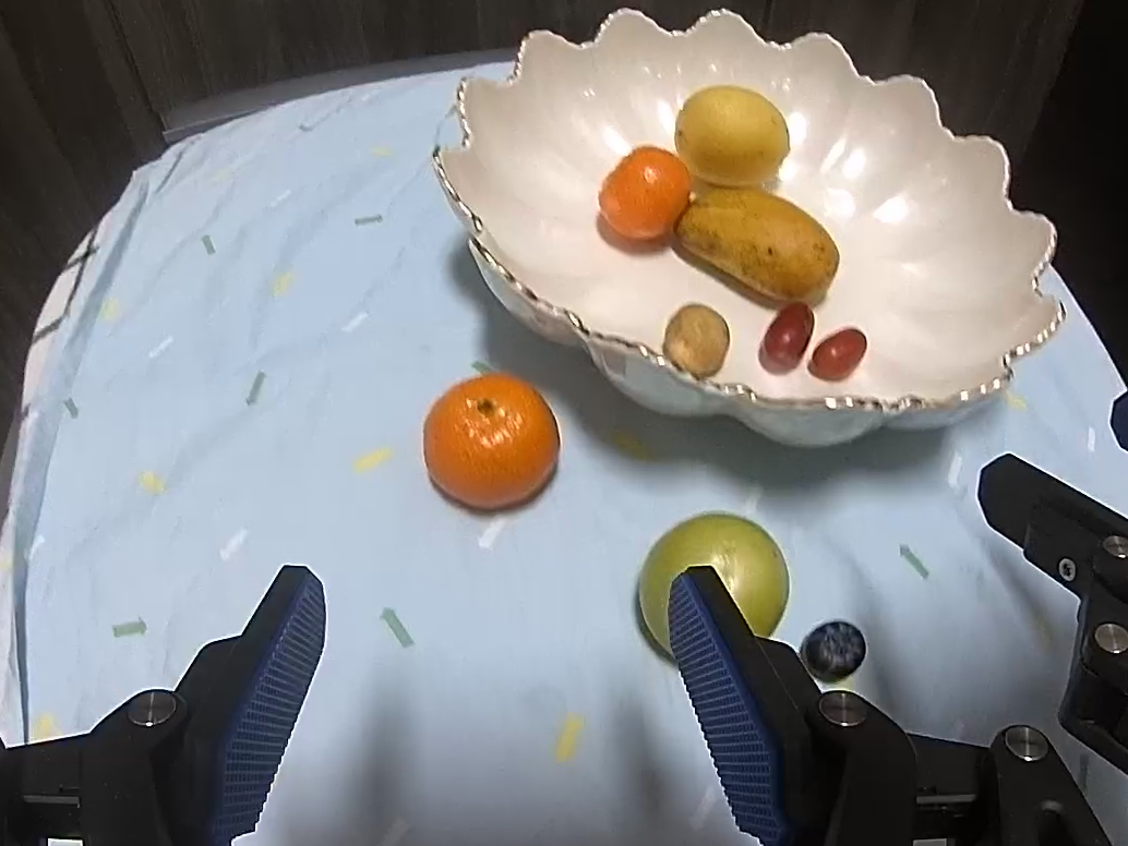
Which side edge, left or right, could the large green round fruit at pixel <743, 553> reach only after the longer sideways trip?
left
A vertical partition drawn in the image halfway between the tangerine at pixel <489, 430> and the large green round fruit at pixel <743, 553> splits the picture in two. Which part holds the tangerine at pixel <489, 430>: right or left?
left
